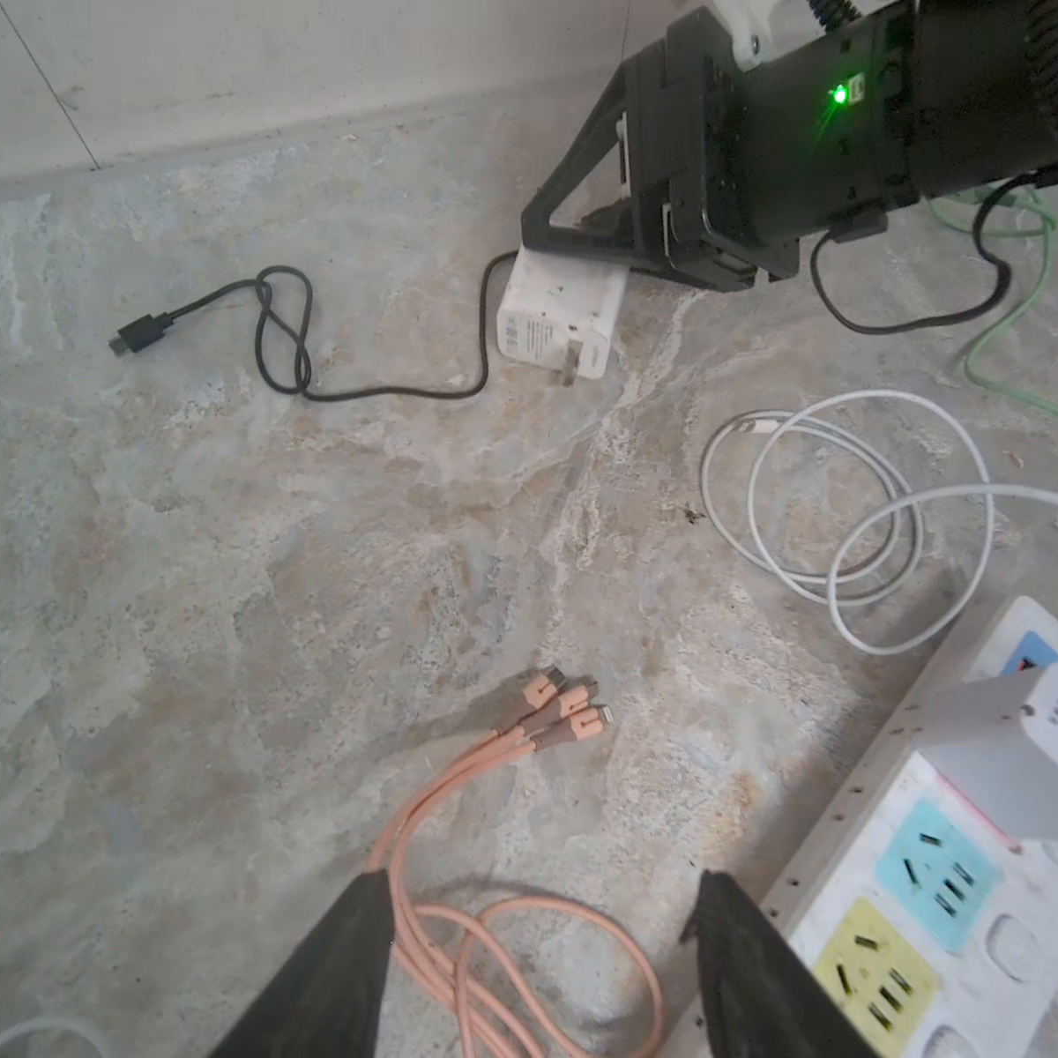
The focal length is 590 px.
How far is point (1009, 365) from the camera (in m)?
0.326
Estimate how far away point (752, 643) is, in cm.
26.1
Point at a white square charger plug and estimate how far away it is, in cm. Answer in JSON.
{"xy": [555, 316], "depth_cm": 27.2}
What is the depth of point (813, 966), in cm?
19.5
